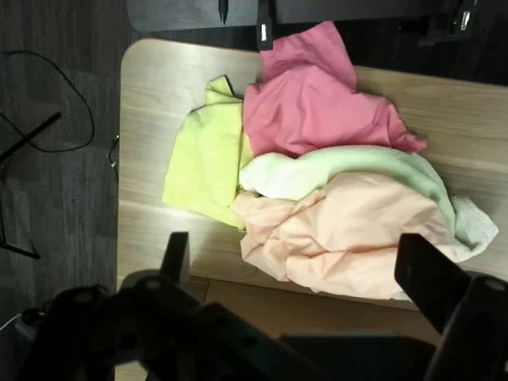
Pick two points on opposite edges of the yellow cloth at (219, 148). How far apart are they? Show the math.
True size ≈ 12.7 cm
Edge pixels: (176, 137), (252, 157)
Size in pixels = √((252 - 176)² + (157 - 137)²) = 79 px
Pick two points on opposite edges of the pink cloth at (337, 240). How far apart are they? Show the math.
True size ≈ 32.0 cm
Edge pixels: (243, 258), (444, 220)
Size in pixels = √((444 - 243)² + (258 - 220)²) = 205 px
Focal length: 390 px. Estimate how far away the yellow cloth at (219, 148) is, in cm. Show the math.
Depth = focal length × true size / size in pixels = 390 × 12.7 / 79 = 62.7 cm
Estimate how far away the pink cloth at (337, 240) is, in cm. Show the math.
Depth = focal length × true size / size in pixels = 390 × 32.0 / 205 = 60.9 cm
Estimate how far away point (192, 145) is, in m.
0.61
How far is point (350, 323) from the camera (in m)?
0.66
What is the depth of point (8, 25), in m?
1.40
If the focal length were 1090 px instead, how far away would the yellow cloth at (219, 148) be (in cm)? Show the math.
Depth = focal length × true size / size in pixels = 1090 × 12.7 / 79 = 175.2 cm
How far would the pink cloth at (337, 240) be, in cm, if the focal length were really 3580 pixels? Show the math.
Depth = focal length × true size / size in pixels = 3580 × 32.0 / 205 = 558.8 cm
